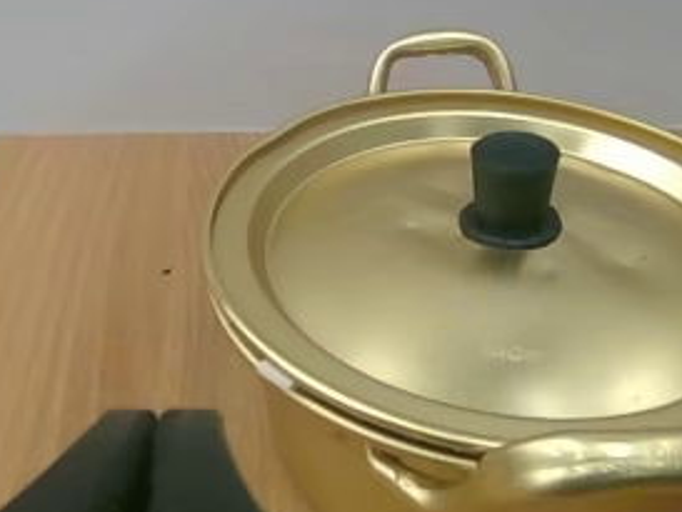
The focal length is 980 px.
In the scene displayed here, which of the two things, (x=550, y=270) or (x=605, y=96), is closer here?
(x=550, y=270)

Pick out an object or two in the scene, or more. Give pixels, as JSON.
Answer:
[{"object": "pot", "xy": [548, 508]}]

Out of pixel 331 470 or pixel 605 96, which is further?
pixel 605 96

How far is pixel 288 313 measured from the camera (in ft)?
0.829

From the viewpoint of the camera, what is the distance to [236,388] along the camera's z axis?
0.329m

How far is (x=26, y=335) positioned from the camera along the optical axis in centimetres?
34.7

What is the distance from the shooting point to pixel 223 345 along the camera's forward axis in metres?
0.347

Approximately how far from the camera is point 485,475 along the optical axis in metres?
0.213

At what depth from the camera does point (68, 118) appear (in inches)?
18.45

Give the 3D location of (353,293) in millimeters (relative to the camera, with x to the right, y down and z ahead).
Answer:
(3, 10, 256)

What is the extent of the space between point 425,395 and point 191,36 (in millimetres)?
271

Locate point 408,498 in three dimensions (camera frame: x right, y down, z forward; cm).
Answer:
(1.6, 5.8, 23.7)

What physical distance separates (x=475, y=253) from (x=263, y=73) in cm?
22.7

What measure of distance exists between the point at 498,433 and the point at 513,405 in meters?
0.014

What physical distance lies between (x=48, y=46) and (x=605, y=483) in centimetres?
34.2

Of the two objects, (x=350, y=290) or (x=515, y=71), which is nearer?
(x=350, y=290)

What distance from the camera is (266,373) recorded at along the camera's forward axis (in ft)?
0.767

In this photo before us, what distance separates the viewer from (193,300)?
1.205ft
